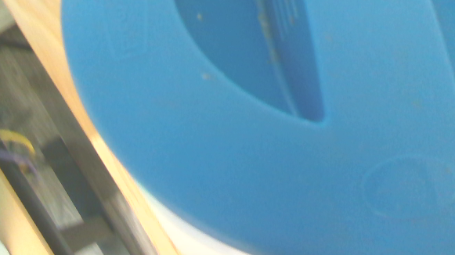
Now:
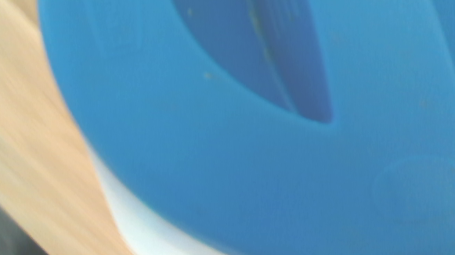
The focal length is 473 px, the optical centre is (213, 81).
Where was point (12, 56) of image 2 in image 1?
out of view
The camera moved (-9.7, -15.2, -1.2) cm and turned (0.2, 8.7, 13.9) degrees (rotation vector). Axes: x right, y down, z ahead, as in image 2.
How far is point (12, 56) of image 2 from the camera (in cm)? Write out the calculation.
Match in image 1: out of view, so can't triangulate
Depth by eye ~ 51.9 cm
